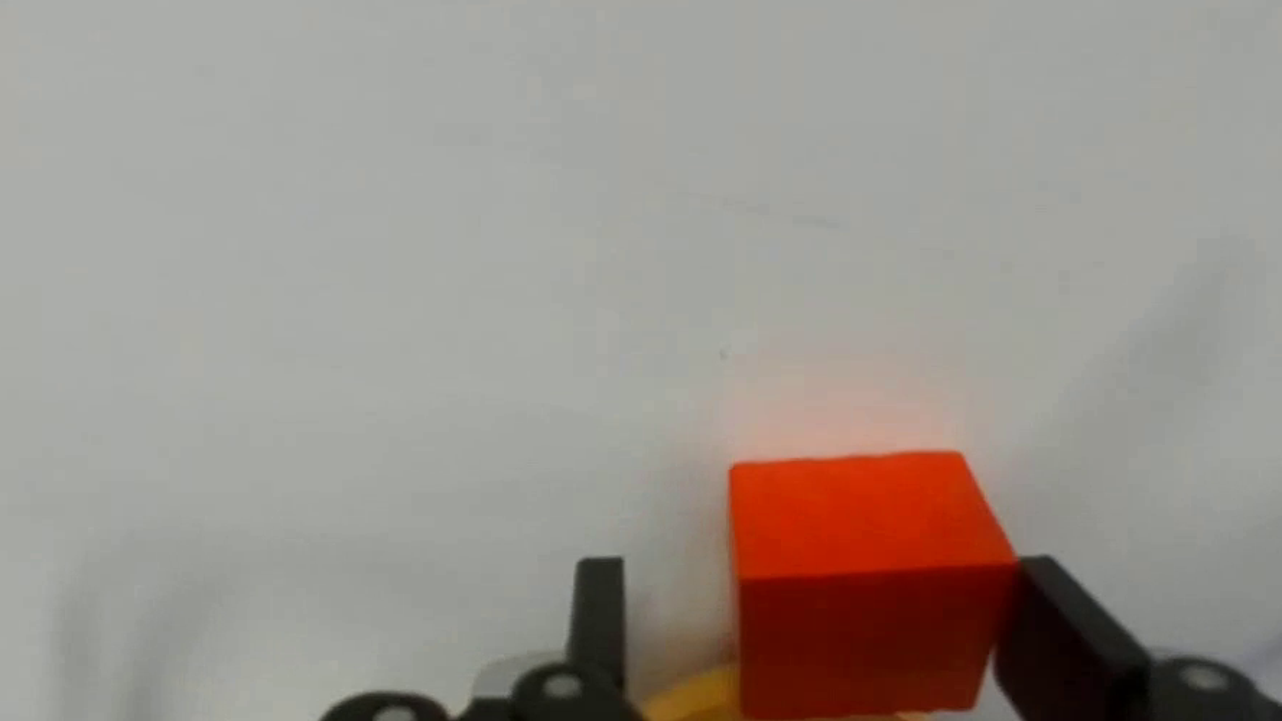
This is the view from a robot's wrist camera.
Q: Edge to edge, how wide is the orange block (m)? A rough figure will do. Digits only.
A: 0.04
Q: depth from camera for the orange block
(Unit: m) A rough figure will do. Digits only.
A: 0.16
